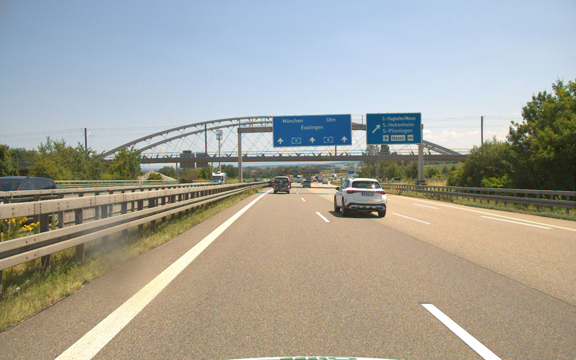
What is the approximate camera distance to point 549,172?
93.4 ft

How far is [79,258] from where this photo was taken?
8811mm

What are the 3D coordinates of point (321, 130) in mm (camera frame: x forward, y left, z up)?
(56884, -3375, 5280)

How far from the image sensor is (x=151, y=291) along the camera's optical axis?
22.1 ft

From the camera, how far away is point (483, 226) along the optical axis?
17294mm

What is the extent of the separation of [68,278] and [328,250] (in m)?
5.37

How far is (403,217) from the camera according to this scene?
2112 centimetres

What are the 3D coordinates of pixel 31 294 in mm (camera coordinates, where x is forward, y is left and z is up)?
(6505, 3513, -1498)

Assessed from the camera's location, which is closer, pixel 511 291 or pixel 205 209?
pixel 511 291

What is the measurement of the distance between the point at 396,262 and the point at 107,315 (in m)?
5.67

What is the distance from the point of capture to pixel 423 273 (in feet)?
27.5

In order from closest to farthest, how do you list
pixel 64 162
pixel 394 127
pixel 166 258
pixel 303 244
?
1. pixel 166 258
2. pixel 303 244
3. pixel 394 127
4. pixel 64 162

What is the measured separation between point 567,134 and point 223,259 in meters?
24.3

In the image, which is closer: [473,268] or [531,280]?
[531,280]

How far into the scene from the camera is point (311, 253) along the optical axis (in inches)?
405

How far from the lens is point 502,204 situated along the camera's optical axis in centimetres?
3014

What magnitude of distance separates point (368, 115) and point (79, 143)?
4009cm

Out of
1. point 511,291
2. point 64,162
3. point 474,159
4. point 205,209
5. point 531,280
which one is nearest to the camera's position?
point 511,291

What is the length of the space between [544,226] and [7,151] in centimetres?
4486

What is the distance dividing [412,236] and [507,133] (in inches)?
951

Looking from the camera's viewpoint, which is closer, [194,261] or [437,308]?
[437,308]

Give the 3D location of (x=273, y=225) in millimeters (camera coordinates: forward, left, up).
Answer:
(16767, 654, -1594)

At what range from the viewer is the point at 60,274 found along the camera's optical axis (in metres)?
7.58
